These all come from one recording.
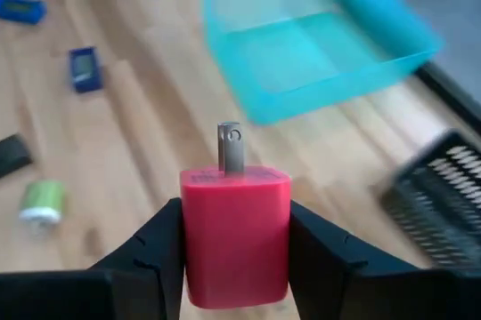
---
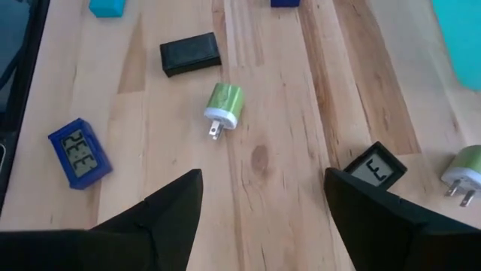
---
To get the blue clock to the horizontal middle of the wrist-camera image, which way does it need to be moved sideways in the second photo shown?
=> Right.
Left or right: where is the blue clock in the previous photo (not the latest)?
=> Left.
